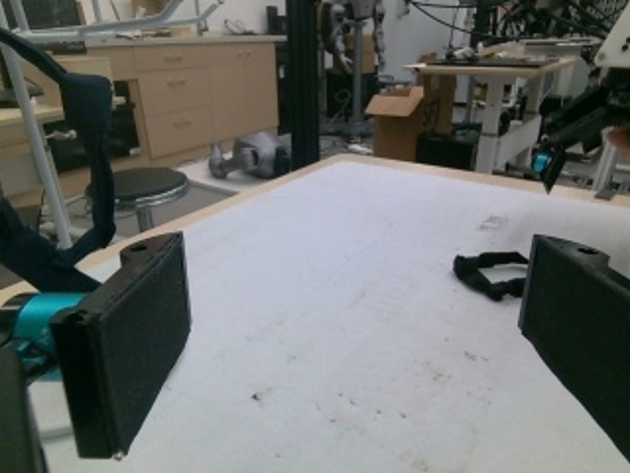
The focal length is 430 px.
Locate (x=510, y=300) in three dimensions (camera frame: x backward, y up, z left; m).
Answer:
(-0.350, -0.052, -0.161)

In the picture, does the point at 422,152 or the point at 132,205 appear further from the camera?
the point at 422,152

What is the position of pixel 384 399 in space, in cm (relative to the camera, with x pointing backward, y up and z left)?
(-25.9, -9.8, -4.2)

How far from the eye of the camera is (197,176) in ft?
8.808

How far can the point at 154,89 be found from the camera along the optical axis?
8.976 ft

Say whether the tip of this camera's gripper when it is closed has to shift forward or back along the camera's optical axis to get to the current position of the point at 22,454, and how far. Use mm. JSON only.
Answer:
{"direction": "back", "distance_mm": 69}

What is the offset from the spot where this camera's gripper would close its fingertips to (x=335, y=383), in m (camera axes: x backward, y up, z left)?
(-0.157, -0.086, -0.004)

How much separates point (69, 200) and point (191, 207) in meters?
0.747

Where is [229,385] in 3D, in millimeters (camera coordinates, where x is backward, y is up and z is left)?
(-271, -95, 54)

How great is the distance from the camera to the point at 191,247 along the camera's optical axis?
1.476ft

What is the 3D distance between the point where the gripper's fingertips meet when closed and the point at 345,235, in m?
0.357

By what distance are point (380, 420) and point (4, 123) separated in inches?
55.47

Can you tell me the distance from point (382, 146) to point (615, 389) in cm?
242.1

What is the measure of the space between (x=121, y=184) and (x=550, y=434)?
1378 millimetres

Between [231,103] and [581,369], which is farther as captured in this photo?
[231,103]

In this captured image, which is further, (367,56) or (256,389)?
(367,56)

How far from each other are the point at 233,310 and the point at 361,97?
3574mm

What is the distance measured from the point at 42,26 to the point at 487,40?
2.309 m

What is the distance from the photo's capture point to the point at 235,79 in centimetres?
323.0

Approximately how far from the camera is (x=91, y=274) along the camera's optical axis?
400 mm

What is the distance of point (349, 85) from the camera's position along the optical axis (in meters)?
3.640

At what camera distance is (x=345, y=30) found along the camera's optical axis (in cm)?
355.6

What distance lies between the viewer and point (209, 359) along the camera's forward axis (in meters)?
0.293

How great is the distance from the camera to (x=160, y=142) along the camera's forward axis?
2.868 metres

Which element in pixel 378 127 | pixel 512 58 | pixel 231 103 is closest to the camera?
pixel 512 58

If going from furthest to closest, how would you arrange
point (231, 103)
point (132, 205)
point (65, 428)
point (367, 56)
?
point (367, 56)
point (231, 103)
point (132, 205)
point (65, 428)

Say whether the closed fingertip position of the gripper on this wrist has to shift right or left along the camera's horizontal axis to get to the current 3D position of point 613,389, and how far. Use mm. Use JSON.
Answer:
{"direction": "right", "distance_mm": 41}
